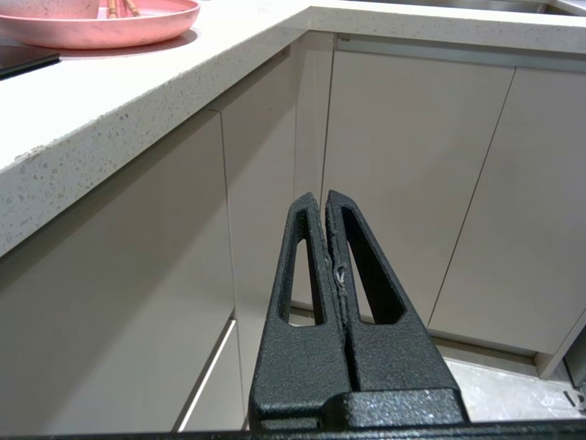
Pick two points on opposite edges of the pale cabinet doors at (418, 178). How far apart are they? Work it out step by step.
True size: about 31.7 cm
Edges: (325, 147), (472, 197)
Size in pixels = sqrt((472 - 325)^2 + (197 - 147)^2) = 155 px
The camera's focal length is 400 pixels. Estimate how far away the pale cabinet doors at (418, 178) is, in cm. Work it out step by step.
Distance = focal length * true size / size in pixels = 400 * 31.7 / 155 = 81.8 cm
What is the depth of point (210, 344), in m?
0.536
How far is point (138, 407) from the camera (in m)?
0.373
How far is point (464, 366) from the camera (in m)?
1.062
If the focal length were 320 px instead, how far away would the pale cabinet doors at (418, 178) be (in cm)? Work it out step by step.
Distance = focal length * true size / size in pixels = 320 * 31.7 / 155 = 65.4 cm
